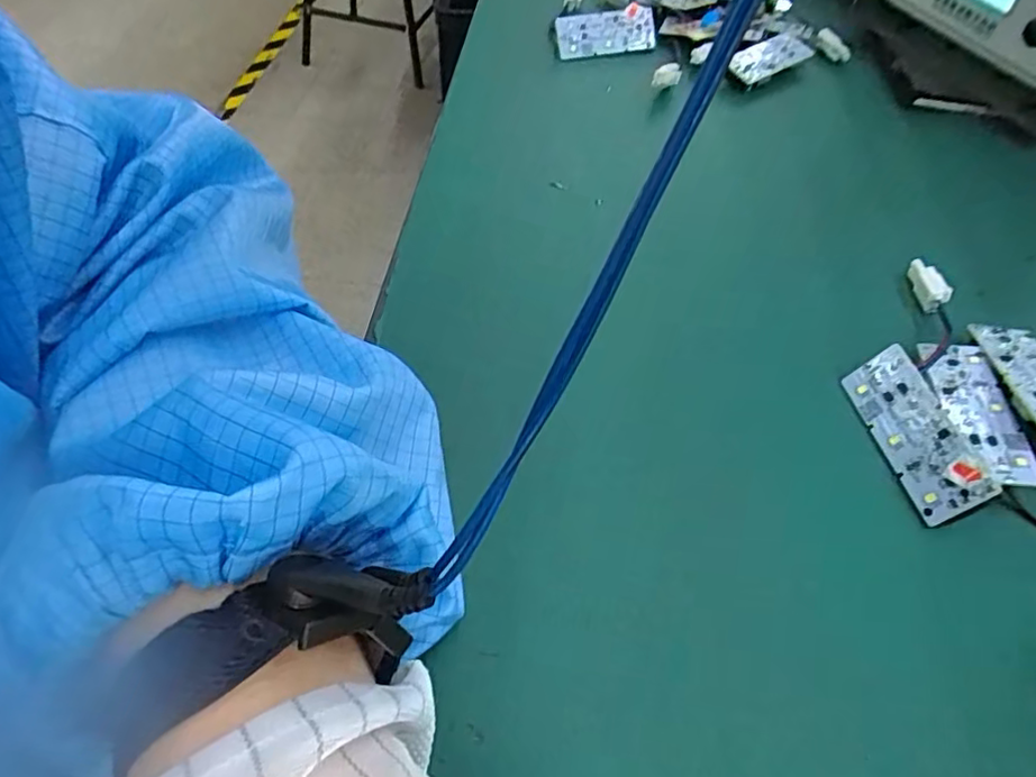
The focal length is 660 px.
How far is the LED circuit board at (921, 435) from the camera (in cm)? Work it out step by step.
Edge pixels: (865, 362), (968, 511)
Physical size ≈ 6.4 cm
Size in the image = √((968 − 865)² + (511 − 362)²) = 181 px
Depth = focal length × physical size / size in the image = 660 × 6.4 / 181 = 23.3 cm
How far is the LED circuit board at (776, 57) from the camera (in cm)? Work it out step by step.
Edge pixels: (732, 76), (802, 40)
Physical size ≈ 4.9 cm
Size in the image = √((802 − 732)² + (76 − 40)²) = 79 px
Depth = focal length × physical size / size in the image = 660 × 4.9 / 79 = 40.9 cm
